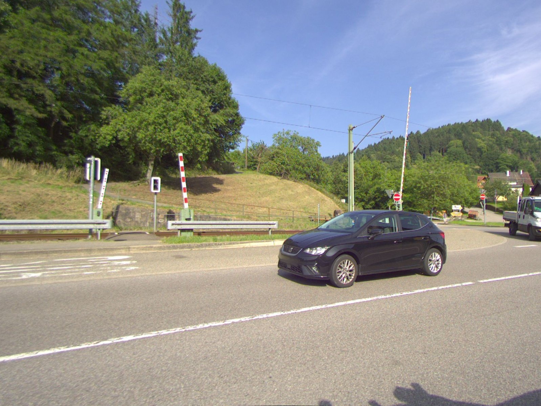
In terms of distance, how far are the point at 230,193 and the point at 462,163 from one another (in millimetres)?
52105

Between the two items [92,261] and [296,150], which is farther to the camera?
[296,150]

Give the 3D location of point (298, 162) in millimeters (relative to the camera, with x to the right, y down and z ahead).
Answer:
(4803, -6713, 56891)

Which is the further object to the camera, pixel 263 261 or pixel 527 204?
pixel 527 204

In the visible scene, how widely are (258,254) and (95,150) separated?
2510 cm

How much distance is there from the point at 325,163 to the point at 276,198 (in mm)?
32133

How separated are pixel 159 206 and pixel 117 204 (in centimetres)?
241

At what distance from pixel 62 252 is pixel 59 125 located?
2495 centimetres

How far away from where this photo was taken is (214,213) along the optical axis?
74.7ft

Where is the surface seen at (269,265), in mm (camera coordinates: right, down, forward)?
(-24, 1475, 8180)

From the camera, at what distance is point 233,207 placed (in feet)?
89.4

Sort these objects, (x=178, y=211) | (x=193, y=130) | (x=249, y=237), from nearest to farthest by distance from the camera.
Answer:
(x=249, y=237) < (x=178, y=211) < (x=193, y=130)

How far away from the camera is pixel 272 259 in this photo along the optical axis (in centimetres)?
884

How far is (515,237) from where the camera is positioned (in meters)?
16.5

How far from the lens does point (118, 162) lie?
3352cm

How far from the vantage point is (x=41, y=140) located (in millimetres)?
26717

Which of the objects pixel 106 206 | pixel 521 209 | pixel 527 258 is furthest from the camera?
pixel 106 206

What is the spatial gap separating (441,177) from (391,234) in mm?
62676

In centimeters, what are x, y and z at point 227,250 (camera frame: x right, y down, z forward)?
(-136, 146, 1066)

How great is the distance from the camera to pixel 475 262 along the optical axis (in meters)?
8.93

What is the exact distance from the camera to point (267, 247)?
11485mm

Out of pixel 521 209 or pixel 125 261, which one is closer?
pixel 125 261

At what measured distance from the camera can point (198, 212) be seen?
2234 cm
